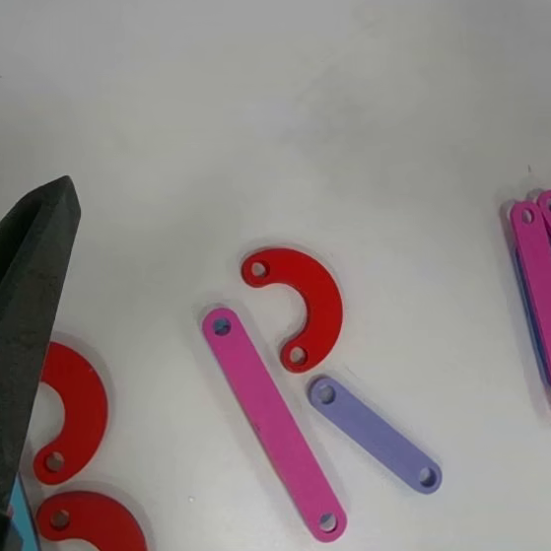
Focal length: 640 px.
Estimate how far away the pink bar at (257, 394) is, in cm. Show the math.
Physical size ≈ 13.2 cm
Edges: (212, 310), (336, 539)
Size in pixels = √((336 − 212)² + (539 − 310)²) = 260 px
Distance from the camera = focal length × physical size ÷ size in pixels = 640 × 13.2 ÷ 260 = 32.5 cm
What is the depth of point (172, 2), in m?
0.38
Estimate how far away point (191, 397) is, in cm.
32.9
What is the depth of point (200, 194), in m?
0.35
